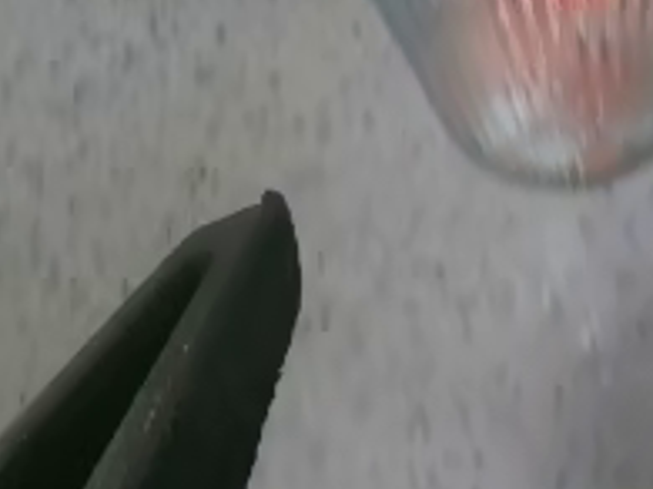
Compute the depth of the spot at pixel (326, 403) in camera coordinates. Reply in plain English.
The z-distance from the camera to the spot at pixel (326, 403) is 10 in.

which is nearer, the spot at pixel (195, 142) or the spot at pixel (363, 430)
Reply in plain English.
Between the spot at pixel (195, 142) and the spot at pixel (363, 430), the one more in the foreground is the spot at pixel (363, 430).

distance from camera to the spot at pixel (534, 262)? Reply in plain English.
The depth of the spot at pixel (534, 262) is 10 in.

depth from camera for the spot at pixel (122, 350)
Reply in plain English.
Measured from the camera, the spot at pixel (122, 350) is 4 in away.

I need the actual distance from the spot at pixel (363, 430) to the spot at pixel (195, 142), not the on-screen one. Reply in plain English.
In the real scene, the spot at pixel (363, 430) and the spot at pixel (195, 142) are separated by 4 in, point to point.

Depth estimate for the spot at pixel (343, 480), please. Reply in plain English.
The distance between the lens and the spot at pixel (343, 480) is 10 in.

